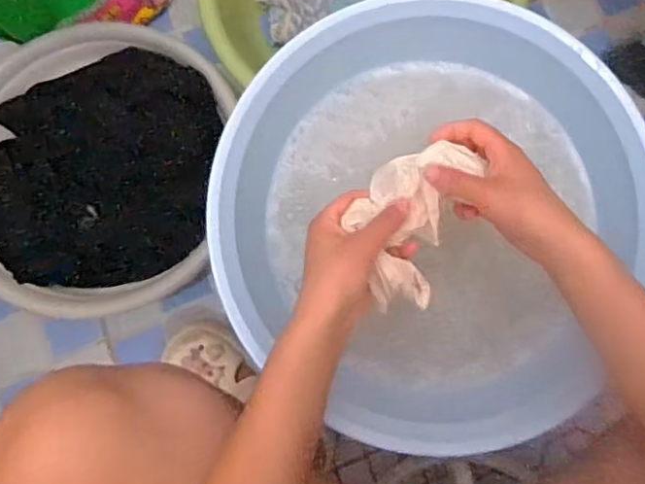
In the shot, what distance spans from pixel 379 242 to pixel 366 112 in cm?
19.6

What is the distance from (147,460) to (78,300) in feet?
1.095

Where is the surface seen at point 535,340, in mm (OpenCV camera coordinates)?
(205, 91, 545)

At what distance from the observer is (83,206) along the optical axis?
2.488ft

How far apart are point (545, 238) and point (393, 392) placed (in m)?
0.225

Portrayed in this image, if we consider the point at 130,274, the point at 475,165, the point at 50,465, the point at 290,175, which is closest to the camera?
the point at 50,465

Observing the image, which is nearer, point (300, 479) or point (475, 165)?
point (300, 479)

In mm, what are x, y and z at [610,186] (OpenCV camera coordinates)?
(276, -53, 515)

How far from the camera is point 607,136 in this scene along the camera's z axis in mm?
500

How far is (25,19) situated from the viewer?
0.700 metres

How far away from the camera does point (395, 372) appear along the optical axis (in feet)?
1.825

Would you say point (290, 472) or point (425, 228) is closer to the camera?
point (290, 472)

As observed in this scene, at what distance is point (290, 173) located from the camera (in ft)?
1.912

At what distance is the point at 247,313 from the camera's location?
50.9cm

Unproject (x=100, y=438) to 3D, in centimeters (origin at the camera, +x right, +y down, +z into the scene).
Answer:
(-13.7, 11.9, 40.7)

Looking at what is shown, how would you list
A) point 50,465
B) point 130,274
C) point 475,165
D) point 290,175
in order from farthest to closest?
point 130,274, point 290,175, point 475,165, point 50,465

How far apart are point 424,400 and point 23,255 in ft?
1.655

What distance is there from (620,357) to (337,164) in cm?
31.3

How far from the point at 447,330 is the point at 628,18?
593mm

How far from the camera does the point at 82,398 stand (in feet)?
1.326

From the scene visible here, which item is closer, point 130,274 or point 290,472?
point 290,472

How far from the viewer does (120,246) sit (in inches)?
30.18

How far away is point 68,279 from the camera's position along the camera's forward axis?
745 millimetres
